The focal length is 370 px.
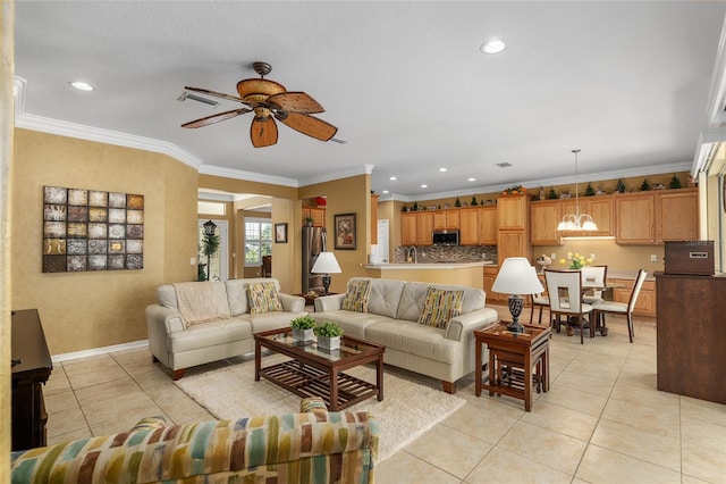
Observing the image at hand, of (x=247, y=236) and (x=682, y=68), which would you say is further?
(x=247, y=236)

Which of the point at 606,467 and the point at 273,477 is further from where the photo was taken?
the point at 606,467

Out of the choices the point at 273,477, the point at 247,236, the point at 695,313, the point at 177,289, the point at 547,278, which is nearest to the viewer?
the point at 273,477

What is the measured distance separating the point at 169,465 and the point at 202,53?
2.74 meters

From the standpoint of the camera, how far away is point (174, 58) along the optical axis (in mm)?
2766

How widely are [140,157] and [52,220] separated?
4.07 ft

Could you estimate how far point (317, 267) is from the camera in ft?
17.2

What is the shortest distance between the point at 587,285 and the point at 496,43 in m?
4.57

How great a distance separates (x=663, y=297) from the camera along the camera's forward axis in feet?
10.9

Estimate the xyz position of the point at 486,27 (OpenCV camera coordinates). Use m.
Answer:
(0.80, -1.39, 2.38)

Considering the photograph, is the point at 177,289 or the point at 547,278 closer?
the point at 177,289

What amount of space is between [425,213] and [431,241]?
2.53 feet

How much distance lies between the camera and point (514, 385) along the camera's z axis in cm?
329

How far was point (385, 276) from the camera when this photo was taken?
20.9 feet

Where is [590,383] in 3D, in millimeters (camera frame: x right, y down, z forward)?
(2203, 1368, 3537)

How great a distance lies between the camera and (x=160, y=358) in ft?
12.8

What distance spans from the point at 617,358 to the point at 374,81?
4.13 meters

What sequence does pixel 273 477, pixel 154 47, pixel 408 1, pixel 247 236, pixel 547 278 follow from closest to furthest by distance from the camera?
1. pixel 273 477
2. pixel 408 1
3. pixel 154 47
4. pixel 547 278
5. pixel 247 236

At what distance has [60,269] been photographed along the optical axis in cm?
420

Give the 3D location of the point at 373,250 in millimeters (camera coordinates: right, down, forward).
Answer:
(260, 205, 8805)

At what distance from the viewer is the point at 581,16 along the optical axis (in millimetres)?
2271

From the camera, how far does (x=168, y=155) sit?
5.06m

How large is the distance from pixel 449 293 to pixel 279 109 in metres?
2.47
